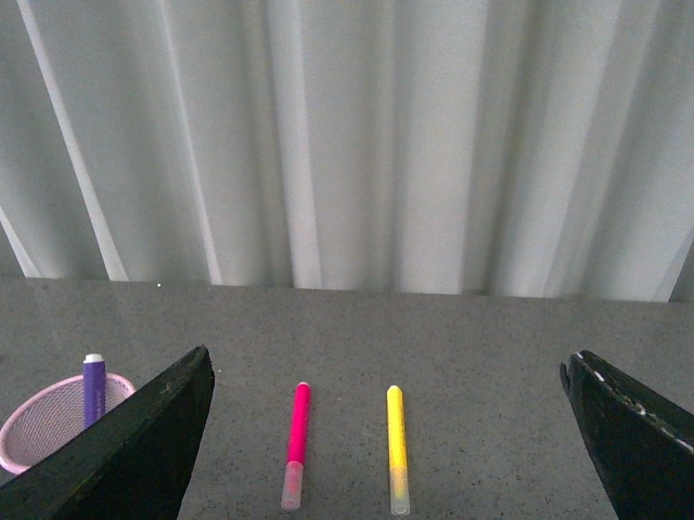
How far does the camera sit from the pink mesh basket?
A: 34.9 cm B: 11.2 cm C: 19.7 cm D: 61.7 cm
A
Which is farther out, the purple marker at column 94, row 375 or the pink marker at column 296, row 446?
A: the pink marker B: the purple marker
A
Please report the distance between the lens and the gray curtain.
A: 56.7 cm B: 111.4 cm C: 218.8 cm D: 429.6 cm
A
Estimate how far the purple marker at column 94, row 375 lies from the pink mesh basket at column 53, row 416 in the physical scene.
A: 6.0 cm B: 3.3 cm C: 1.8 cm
A
